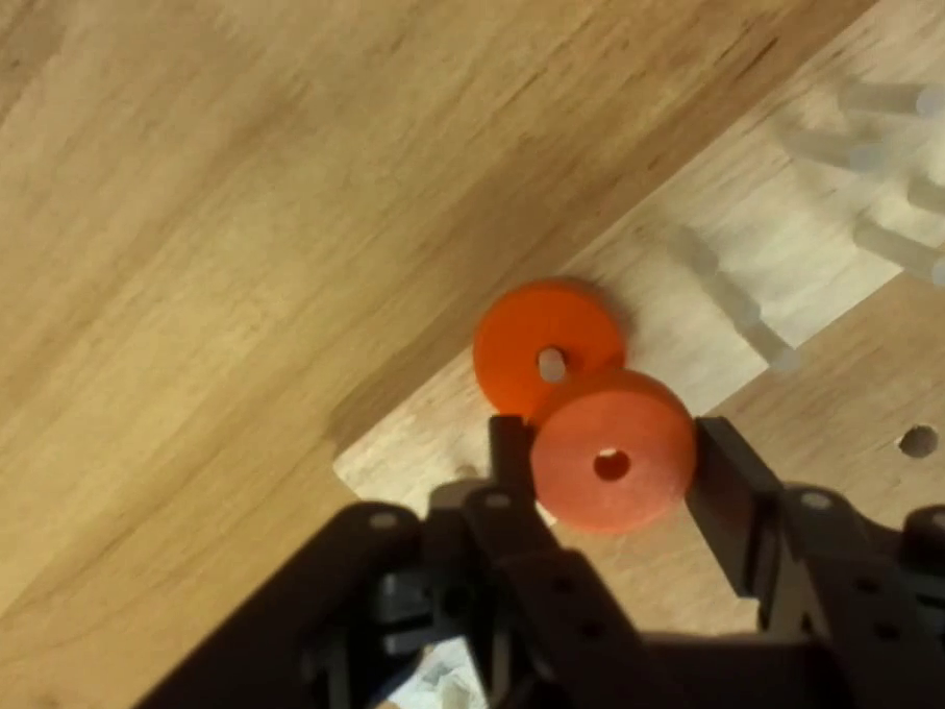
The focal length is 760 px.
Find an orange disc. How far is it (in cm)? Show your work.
Pixel: (613, 449)
Opposite edges: (600, 372), (626, 531)
Size in the image = sqrt((626 - 600)^2 + (531 - 372)^2) = 161 px
Real size: about 3.5 cm
Depth = focal length * real size / size in the image = 760 * 3.5 / 161 = 16.5 cm
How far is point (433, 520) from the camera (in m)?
0.129
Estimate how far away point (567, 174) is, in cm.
18.8
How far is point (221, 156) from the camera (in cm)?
19.1
